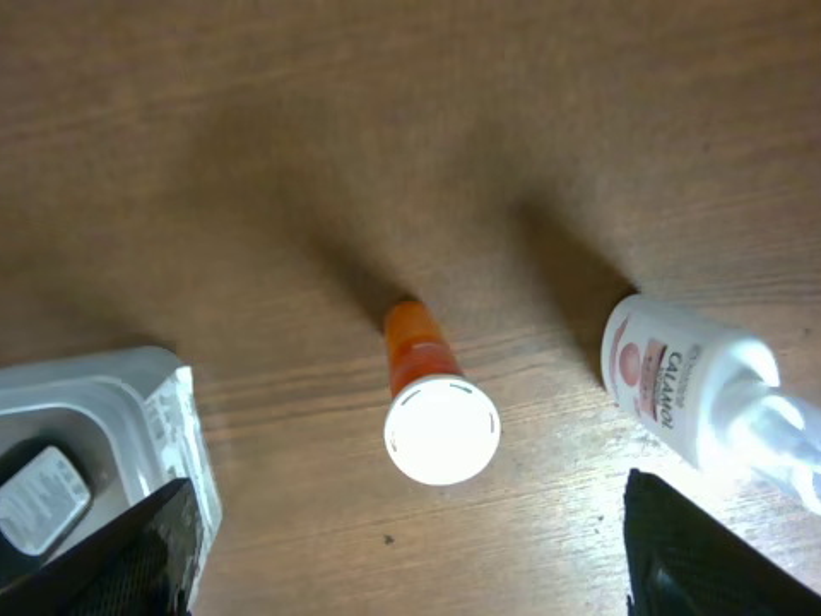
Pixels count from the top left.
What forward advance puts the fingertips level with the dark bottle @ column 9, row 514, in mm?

111 mm.

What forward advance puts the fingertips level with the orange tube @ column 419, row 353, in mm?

103 mm.

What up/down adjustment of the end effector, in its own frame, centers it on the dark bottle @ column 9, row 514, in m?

It's 0.114 m down in the gripper's frame.

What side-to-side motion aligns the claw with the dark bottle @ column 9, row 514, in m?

0.170 m left.

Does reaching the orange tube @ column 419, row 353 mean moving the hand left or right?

Should be right.

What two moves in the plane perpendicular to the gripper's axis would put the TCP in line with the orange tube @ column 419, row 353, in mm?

Shift 10 mm right and 27 mm down.

